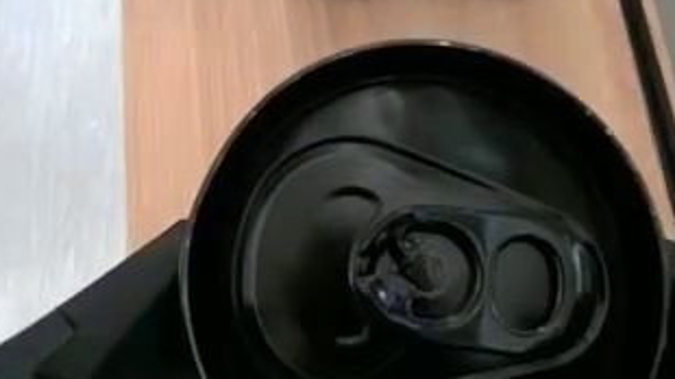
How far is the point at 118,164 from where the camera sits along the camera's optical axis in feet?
1.336

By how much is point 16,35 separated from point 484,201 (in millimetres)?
409

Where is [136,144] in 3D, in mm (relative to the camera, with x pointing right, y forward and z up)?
(-74, 257, 17)

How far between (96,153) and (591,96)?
0.275m

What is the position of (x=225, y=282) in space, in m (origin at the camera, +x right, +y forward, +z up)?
(-0.014, 0.089, -0.011)

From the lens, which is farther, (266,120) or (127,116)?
(127,116)

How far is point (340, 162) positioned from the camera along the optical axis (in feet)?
0.301

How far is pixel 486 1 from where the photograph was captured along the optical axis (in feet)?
0.907

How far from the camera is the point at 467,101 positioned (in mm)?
92

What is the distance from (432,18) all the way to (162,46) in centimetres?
10.5

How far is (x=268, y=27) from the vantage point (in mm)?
271

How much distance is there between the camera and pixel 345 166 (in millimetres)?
92

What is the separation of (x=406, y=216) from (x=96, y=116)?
36.4cm

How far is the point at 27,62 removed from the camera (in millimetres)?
420

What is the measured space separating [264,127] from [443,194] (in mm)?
24

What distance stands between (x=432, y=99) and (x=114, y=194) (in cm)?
34.0

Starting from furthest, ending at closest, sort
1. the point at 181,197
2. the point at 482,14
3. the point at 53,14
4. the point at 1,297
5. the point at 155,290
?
1. the point at 53,14
2. the point at 1,297
3. the point at 482,14
4. the point at 181,197
5. the point at 155,290

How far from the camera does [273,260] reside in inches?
3.55

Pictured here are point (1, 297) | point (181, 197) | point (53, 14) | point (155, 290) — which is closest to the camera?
point (155, 290)

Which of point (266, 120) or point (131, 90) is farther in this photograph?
point (131, 90)

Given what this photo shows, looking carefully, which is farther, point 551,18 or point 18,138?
point 18,138

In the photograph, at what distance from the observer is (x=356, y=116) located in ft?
0.303

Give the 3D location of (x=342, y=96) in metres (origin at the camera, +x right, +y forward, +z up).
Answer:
(0.001, 0.093, 0.012)
